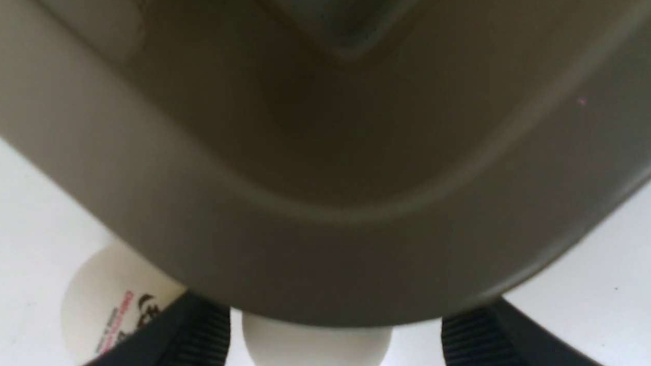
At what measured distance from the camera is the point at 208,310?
0.326 feet

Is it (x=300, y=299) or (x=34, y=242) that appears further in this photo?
(x=34, y=242)

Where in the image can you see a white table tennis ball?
(315, 348)

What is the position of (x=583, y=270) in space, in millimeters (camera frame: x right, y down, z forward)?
(75, 25, 136)

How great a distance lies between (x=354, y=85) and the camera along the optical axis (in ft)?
0.437

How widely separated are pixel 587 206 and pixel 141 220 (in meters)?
0.045

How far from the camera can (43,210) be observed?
0.142 meters

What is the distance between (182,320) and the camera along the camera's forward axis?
0.089 metres

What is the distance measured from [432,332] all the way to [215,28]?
10.8cm

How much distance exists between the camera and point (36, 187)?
14.1cm

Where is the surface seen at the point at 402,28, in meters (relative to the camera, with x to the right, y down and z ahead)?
(0.021, -0.042, 0.128)

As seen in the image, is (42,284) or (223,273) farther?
(42,284)

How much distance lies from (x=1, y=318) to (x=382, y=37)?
0.145 metres

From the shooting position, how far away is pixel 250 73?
13.2 centimetres

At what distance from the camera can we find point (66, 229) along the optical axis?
0.466 ft

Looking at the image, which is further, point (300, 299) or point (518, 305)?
point (518, 305)

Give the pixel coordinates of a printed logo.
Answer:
(110, 312)

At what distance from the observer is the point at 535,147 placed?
0.146 feet

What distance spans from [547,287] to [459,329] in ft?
0.153
